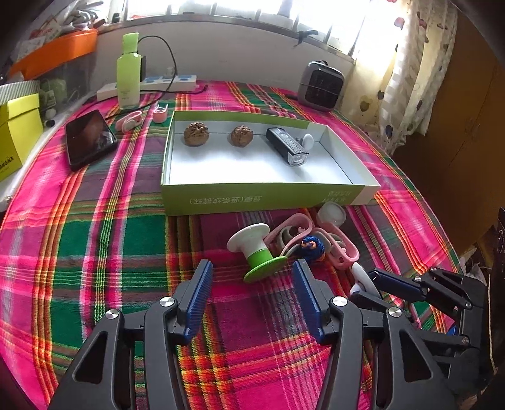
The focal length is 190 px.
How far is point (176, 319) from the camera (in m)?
0.069
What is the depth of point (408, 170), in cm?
80.8
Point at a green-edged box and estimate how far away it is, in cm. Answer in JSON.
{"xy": [214, 177], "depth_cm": 19.6}
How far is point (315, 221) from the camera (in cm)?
18.8
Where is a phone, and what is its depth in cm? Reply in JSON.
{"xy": [98, 143], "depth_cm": 18.5}
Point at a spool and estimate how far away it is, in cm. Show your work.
Position in the image: (248, 241)
Edge pixels: (244, 227), (269, 276)
Apparent size = sqrt((269 - 244)^2 + (276 - 227)^2) = 55 px
Actual size ≈ 3.6 cm
Distance = focal length * actual size / apparent size = 190 * 3.6 / 55 = 12.4 cm
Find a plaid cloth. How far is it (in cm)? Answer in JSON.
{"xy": [90, 242], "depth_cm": 12.1}
